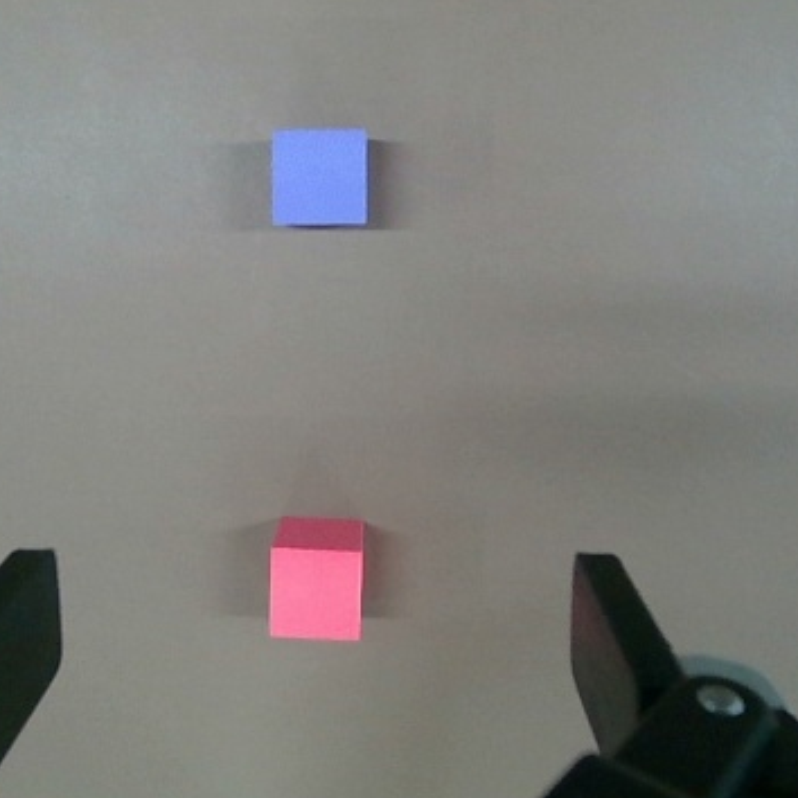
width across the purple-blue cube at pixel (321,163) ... 5.9 cm
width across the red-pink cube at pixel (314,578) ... 6.0 cm
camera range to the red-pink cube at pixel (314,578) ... 58.0 cm
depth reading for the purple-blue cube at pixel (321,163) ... 55.8 cm
